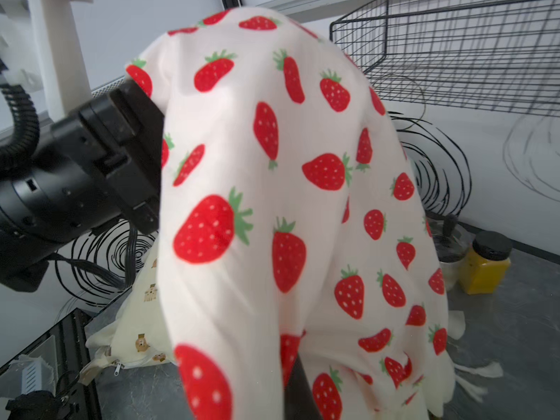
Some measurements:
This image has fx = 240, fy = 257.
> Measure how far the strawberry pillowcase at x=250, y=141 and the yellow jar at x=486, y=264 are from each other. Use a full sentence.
Measured in 3D, the distance from the strawberry pillowcase at x=250, y=141 to the yellow jar at x=486, y=264 is 44.1 centimeters.
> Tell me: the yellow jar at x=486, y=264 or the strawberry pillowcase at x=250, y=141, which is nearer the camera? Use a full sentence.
Depth-wise, of the yellow jar at x=486, y=264 and the strawberry pillowcase at x=250, y=141, the nearer is the strawberry pillowcase.
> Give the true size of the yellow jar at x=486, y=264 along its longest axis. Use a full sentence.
The span of the yellow jar at x=486, y=264 along its longest direction is 10.8 centimeters.
